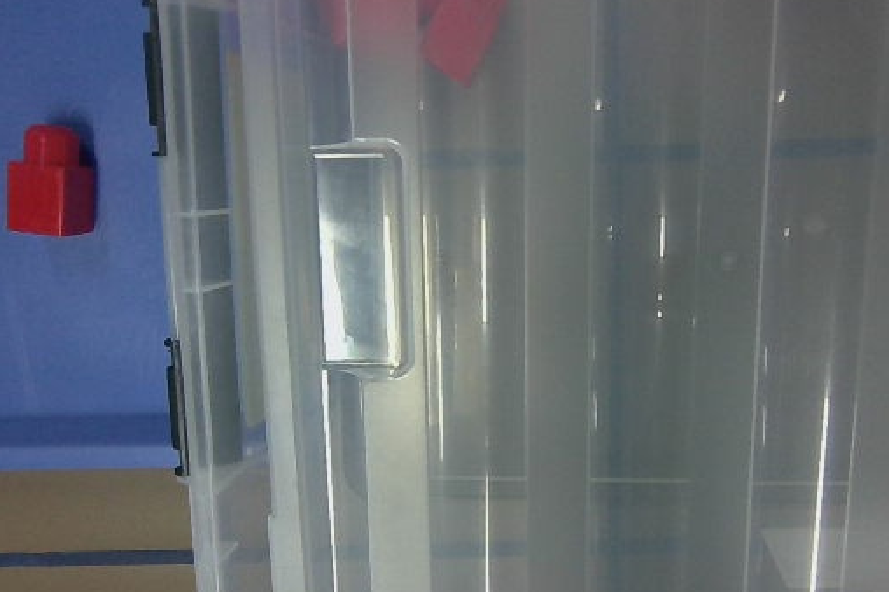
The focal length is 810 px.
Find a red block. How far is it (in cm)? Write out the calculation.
Position in the image: (49, 183)
Edge pixels: (50, 126), (50, 235)
Size in pixels = 235 − 126 = 109 px
True size ≈ 5.7 cm
Distance = focal length × true size ÷ size in pixels = 810 × 5.7 ÷ 109 = 42.4 cm
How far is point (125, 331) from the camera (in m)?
0.471
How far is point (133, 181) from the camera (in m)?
0.455
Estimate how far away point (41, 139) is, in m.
0.426
